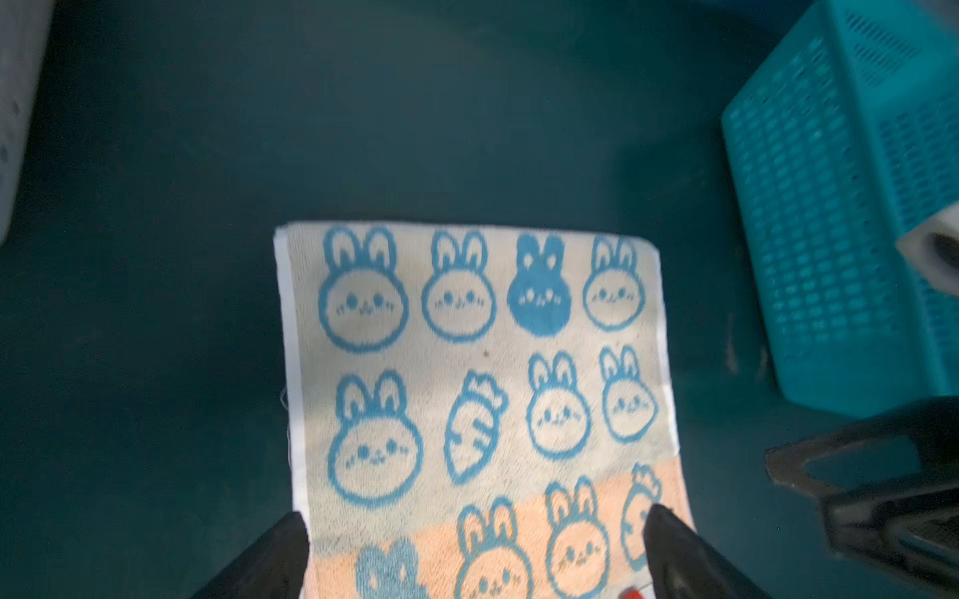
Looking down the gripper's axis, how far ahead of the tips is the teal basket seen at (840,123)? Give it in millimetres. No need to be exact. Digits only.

204

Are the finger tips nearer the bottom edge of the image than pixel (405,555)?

no

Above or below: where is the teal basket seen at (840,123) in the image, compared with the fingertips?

above

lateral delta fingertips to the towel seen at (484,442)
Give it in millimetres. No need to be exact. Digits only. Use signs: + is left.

-8

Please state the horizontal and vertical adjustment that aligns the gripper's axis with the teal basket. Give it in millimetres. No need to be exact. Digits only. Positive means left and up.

(-264, 92)

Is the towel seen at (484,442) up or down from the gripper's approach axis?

down

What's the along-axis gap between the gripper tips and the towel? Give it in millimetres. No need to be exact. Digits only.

88

